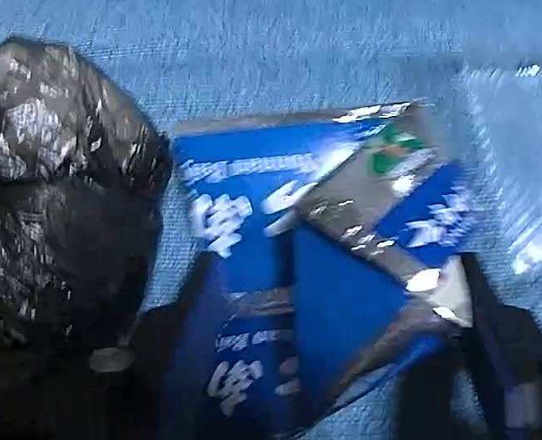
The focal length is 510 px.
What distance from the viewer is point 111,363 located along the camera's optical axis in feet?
0.259

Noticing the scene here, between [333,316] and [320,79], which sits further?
[320,79]

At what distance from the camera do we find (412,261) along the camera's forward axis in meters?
0.097

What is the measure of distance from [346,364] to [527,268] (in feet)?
0.241

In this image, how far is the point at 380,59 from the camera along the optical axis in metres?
0.167

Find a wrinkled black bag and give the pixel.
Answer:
(20, 220)

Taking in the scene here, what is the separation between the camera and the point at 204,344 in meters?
0.099

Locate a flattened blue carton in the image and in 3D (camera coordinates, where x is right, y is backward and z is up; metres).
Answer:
(324, 270), at (0.011, -0.104, -0.011)

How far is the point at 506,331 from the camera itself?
0.084 metres

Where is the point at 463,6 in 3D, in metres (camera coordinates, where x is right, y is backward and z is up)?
(0.074, -0.172, 0.081)

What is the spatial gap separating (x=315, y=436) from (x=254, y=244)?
0.056 metres

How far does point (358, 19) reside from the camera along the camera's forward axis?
0.570ft

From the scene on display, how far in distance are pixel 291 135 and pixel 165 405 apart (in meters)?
0.074

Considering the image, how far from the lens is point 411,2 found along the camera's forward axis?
6.89 inches

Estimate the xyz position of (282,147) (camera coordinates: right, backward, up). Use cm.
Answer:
(0.3, -12.4, 1.8)

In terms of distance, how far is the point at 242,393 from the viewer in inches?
4.30

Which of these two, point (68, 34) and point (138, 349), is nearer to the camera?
point (138, 349)

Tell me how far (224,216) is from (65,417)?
0.211ft

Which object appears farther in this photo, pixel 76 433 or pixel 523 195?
pixel 523 195
